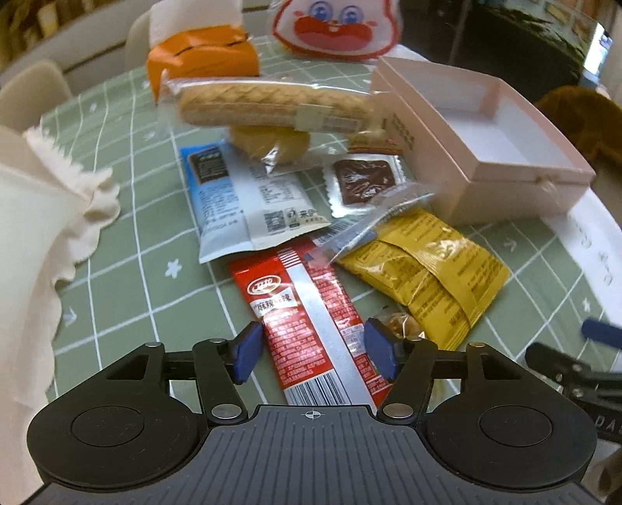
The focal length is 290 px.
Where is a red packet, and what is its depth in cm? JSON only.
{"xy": [314, 326], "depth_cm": 16.4}
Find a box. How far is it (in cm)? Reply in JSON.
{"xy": [469, 135], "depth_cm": 30.2}
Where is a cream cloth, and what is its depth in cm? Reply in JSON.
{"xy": [76, 197], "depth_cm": 20.2}
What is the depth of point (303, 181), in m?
0.237
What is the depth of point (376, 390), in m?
0.145
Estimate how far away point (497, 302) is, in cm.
18.1
